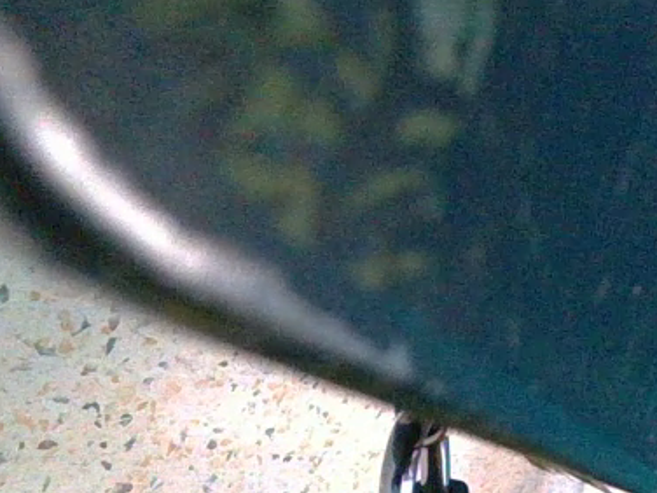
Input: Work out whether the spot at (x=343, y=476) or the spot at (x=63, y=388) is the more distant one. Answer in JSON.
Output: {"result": "spot at (x=343, y=476)"}
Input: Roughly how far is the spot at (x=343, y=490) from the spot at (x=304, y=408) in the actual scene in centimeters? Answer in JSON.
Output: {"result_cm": 4.1}
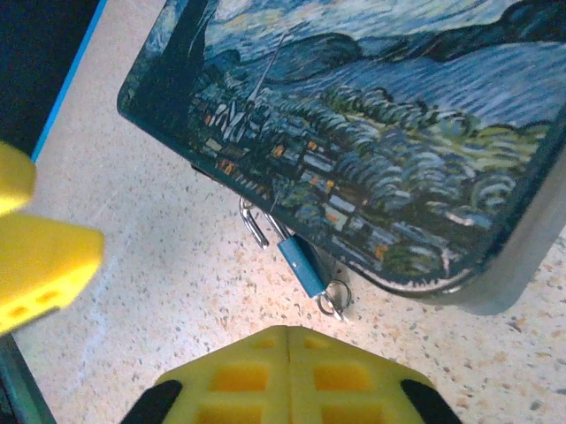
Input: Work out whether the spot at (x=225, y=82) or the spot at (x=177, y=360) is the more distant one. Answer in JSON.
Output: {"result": "spot at (x=177, y=360)"}
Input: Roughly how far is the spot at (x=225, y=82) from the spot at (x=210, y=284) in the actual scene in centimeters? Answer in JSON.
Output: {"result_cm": 12.2}
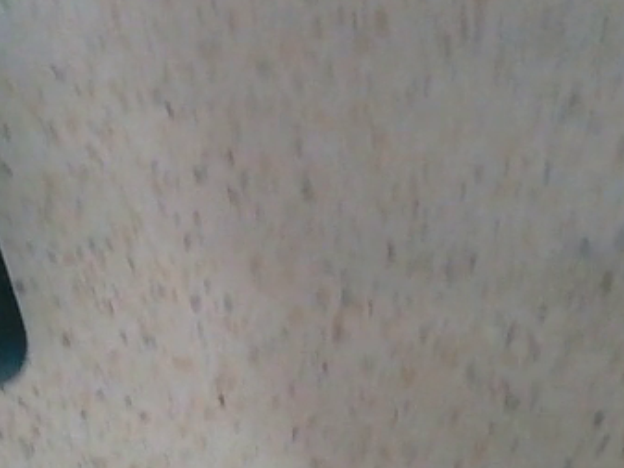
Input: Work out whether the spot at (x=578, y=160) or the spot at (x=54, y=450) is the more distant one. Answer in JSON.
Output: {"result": "spot at (x=54, y=450)"}
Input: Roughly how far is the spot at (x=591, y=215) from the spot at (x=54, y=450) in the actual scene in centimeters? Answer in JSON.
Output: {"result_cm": 16.1}
